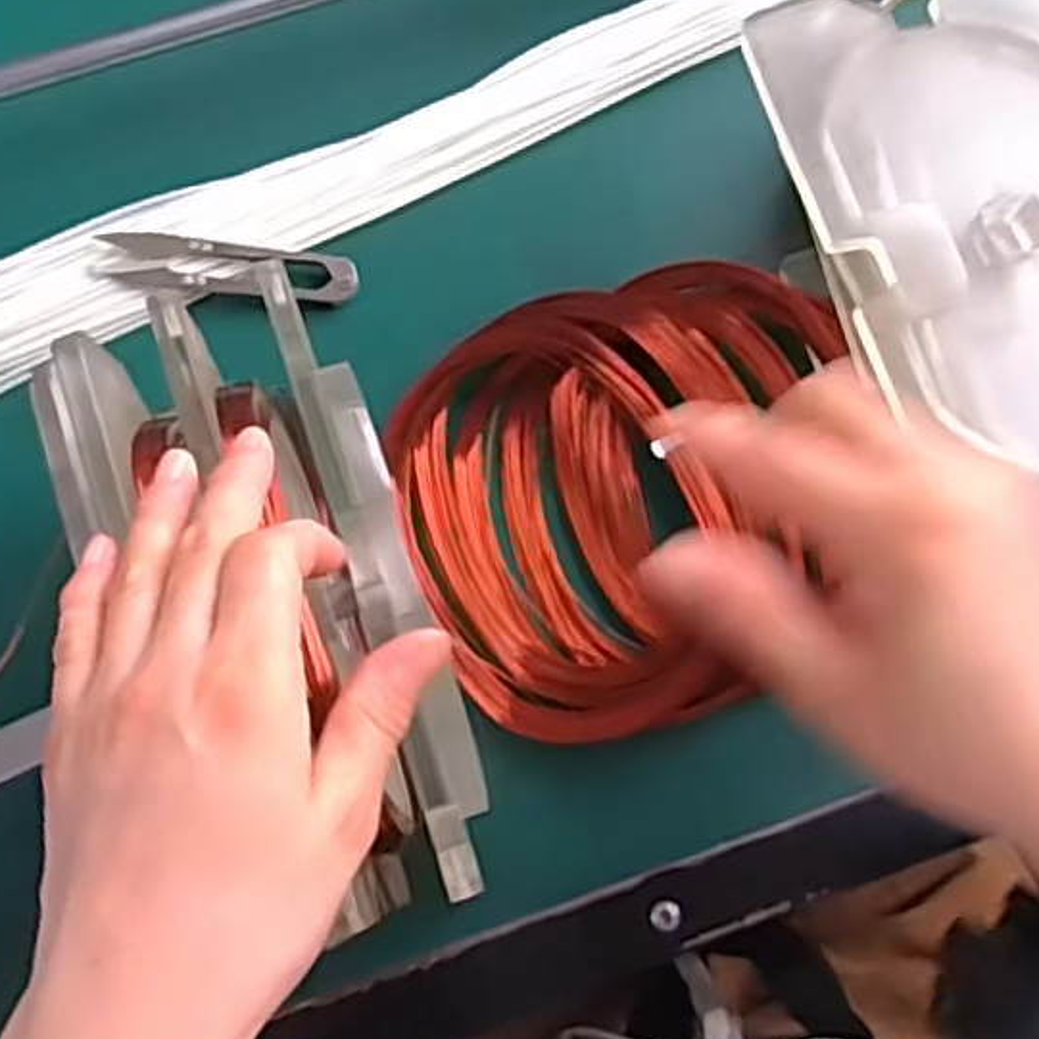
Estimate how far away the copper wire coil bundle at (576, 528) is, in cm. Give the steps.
Opposite edges: (619, 285), (619, 741)
True size across the line of sight ≈ 16.6 cm
Size in the image = 741 − 285 = 456 px
Focal length ≈ 1100 px
Depth = focal length × true size / size in the image = 1100 × 16.6 / 456 = 40.0 cm
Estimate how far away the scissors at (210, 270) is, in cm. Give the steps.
Opposite edges: (98, 257), (358, 289)
True size across the line of sight ≈ 10.5 cm
Size in the image = √((358 − 98)² + (289 − 257)²) = 262 px
Depth = focal length × true size / size in the image = 1100 × 10.5 / 262 = 44.1 cm
